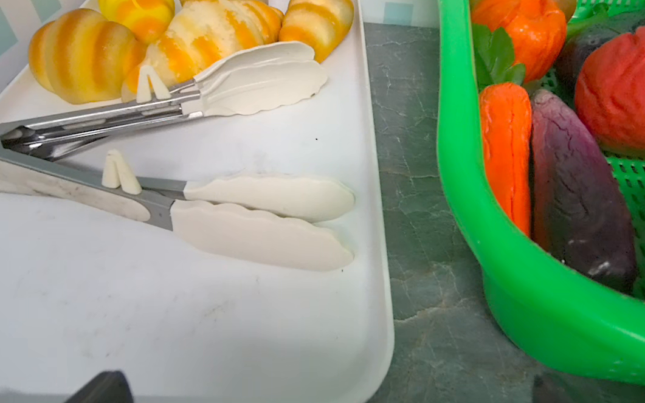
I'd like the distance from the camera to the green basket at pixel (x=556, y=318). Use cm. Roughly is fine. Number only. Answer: 11
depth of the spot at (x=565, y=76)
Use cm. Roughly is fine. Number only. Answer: 28
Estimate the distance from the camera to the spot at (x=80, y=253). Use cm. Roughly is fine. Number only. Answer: 22
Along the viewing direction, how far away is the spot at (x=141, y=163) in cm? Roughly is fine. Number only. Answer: 26
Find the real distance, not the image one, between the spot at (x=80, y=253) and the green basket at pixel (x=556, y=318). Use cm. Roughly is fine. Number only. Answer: 22
